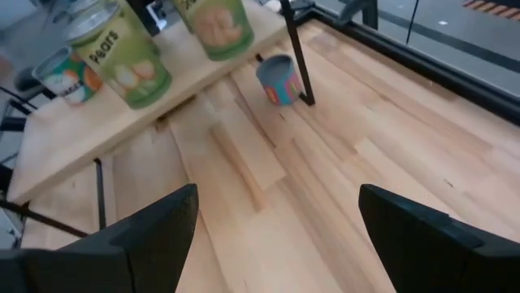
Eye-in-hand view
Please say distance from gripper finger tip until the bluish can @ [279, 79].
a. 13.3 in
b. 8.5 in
a

